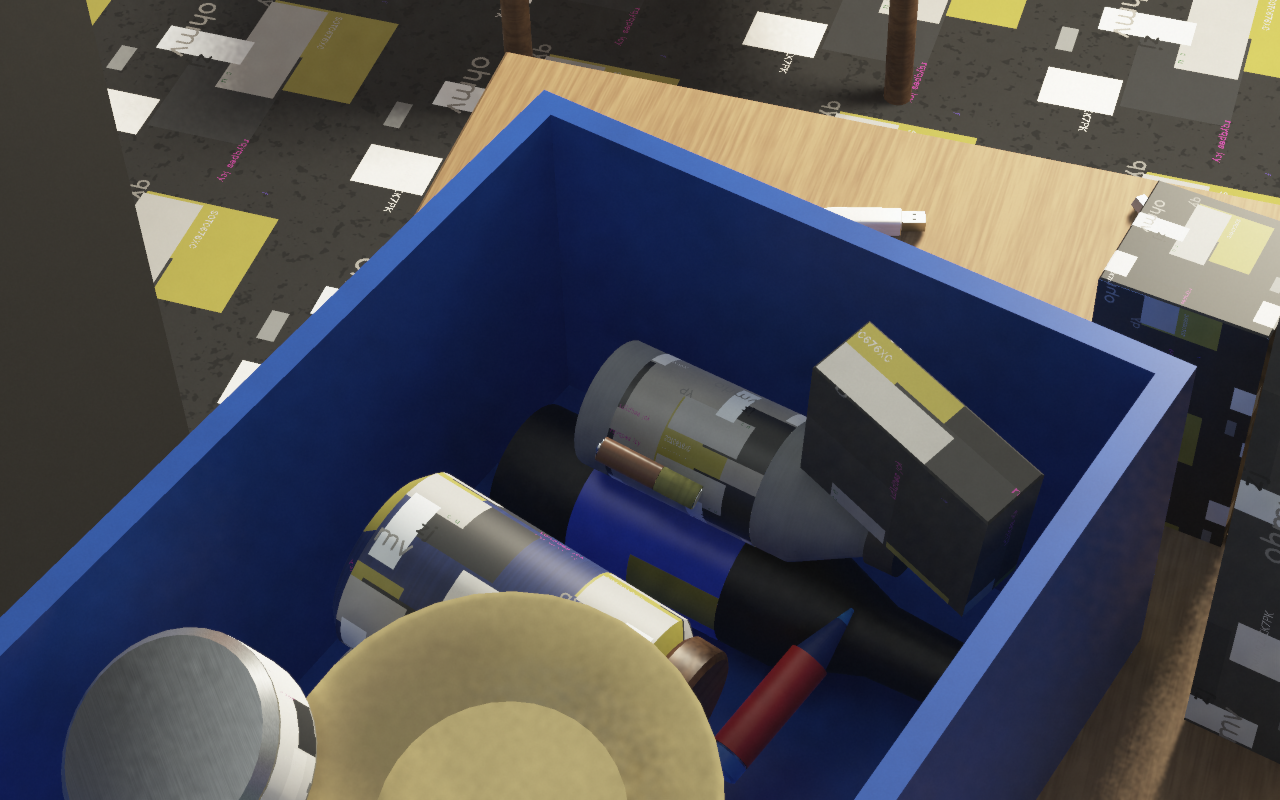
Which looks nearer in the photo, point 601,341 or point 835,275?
point 835,275

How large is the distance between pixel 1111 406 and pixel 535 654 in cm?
24.9

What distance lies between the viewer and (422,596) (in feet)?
2.94

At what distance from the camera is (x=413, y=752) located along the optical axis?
2.881ft

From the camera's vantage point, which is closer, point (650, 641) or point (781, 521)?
point (650, 641)

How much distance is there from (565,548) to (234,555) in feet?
0.45

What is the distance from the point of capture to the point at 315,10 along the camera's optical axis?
8.655 feet

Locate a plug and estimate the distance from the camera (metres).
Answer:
(885, 219), 1.225 metres

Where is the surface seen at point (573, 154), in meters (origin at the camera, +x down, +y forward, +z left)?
(-0.104, 1.050, 0.028)

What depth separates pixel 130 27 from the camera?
8.617ft

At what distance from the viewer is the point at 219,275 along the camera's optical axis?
2373mm

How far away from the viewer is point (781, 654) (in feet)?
3.35

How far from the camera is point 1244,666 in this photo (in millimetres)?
988

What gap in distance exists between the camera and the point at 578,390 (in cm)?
116.2

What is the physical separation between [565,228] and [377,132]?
4.757 feet

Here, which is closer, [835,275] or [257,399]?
[257,399]

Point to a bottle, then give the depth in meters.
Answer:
(713, 566), 1.022 meters

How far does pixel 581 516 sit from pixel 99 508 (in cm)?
63.3

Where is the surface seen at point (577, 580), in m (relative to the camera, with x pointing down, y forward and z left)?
(0.065, 0.901, 0.023)
